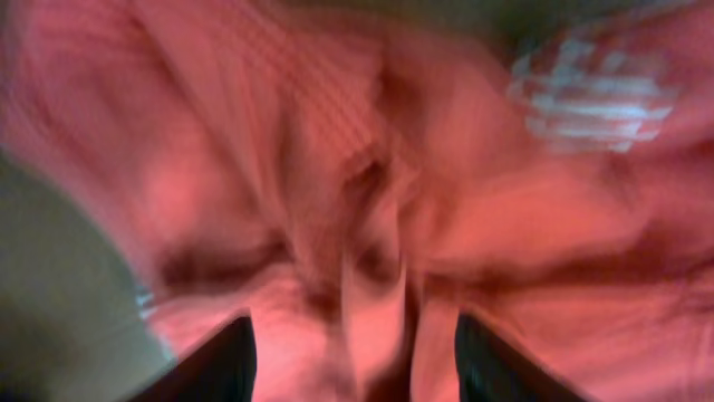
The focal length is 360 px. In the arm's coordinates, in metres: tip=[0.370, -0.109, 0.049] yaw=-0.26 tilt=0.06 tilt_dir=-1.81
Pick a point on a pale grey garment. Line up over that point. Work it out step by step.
Pale grey garment: pixel (80, 351)
Spot straight below the gripper: (356, 219)
Offset right in the image ~ -0.142 m
Offset up in the image ~ -0.083 m
Image right, in the arm's axes = (cos(yaw), sin(yaw)) = (cos(-0.26), sin(-0.26)) = (0.966, -0.257)
Image up, in the arm's axes = (-sin(yaw), cos(yaw)) = (0.257, 0.966)
Move = offset right * image right + offset up * image up = -0.142 * (0.966, -0.257) + (-0.083) * (0.257, 0.966) = (-0.159, -0.044) m
New position = tip + move = (0.370, -0.109) + (-0.159, -0.044) = (0.211, -0.153) m
Length of the move = sqrt((-0.159)**2 + (-0.044)**2) = 0.165 m
Lined up before moving (within 0.02 m)? 0.165 >= 0.02, so no
